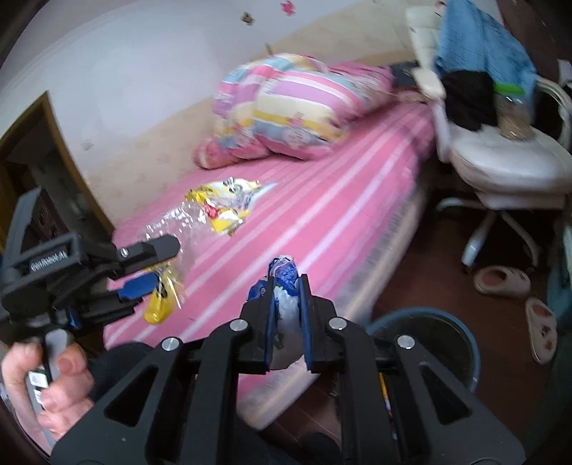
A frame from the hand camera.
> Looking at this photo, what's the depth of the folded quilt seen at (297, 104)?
roughly 0.622 m
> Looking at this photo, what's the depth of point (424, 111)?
roughly 0.771 m
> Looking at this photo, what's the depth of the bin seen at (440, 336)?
roughly 0.352 m
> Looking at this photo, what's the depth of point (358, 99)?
roughly 0.679 m
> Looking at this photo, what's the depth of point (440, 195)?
roughly 1.017 m
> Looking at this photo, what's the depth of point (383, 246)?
roughly 0.573 m
